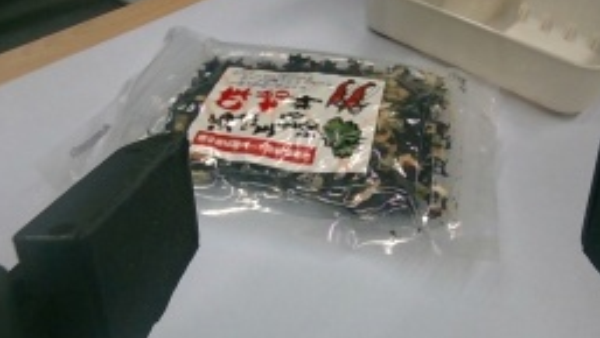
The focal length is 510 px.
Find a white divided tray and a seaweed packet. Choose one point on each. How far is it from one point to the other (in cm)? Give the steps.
White divided tray: at (533, 12), depth ~ 49.3 cm
Seaweed packet: at (330, 136), depth ~ 32.6 cm
Difference across the image ~ 23.4 cm
Depth difference = 49.3 - 32.6 = 16.7 cm
Total distance = sqrt(difference across the image**2 + depth difference**2) = sqrt(23.4**2 + 16.7**2) = 28.7 cm
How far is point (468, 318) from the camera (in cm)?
27.1
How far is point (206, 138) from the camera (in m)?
0.322
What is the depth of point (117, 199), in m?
0.073
